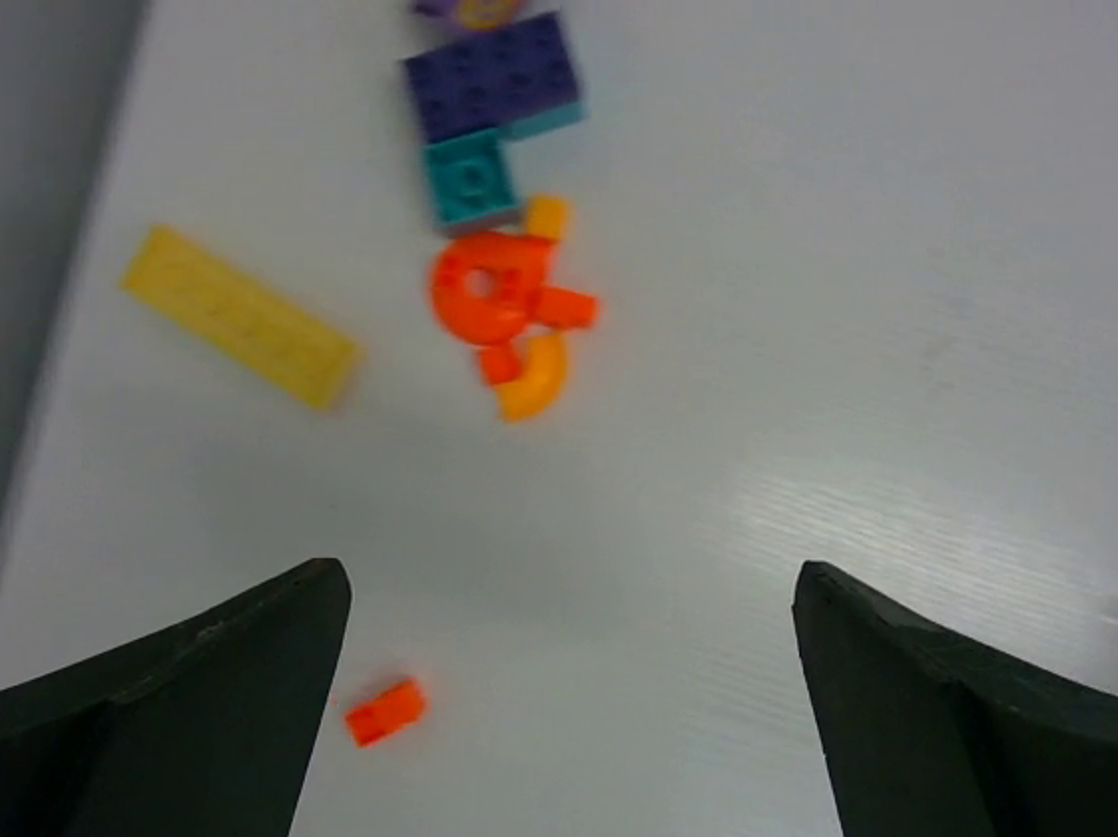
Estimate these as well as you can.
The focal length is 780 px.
Input: To get the purple brick located at <483, 80> to the small yellow brick located at <174, 278>, which way does it have to go in the frame: down or up?
Output: down
Input: To get to the small yellow brick located at <174, 278> in this view, which way must the purple brick located at <483, 80> slide, left or right?
Output: left
Input: Given a maximum jaw aperture of 1.5 centimeters, is the small yellow brick located at <174, 278> narrow enough to be grasped between the jaws? Answer yes or no.
Output: no
